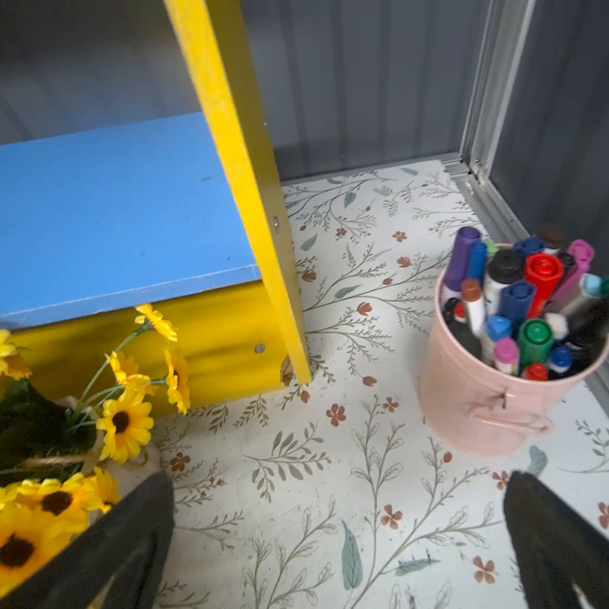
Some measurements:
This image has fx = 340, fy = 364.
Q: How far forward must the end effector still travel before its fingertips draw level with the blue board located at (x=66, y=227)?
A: ~15.4 centimeters
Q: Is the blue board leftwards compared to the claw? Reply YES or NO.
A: YES
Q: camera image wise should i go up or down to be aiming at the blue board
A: up
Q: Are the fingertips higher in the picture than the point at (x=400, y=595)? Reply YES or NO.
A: YES
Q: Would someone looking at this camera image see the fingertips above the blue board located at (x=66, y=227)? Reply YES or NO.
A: NO
